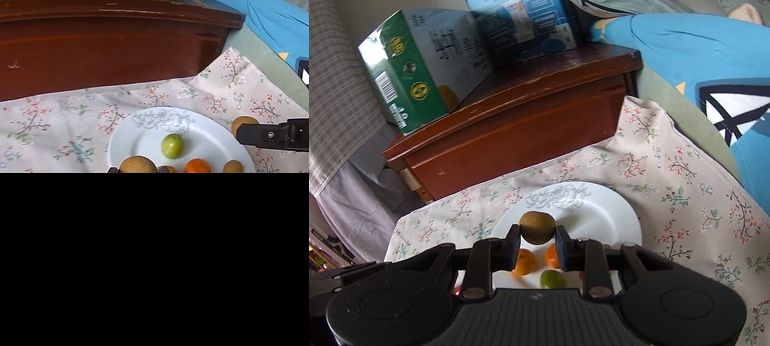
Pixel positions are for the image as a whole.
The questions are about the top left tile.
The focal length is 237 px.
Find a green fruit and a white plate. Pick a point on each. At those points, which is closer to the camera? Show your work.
Green fruit: at (172, 145), depth ≈ 29.3 cm
White plate: at (207, 131), depth ≈ 35.9 cm
Comparison: 29.3 < 35.9
Closer: green fruit
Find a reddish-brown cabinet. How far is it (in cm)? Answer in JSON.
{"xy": [83, 49], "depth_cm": 32.4}
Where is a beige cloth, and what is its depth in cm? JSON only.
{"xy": [13, 137], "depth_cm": 28.0}
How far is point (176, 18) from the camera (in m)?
0.34
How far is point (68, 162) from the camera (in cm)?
27.4
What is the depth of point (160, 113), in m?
0.36
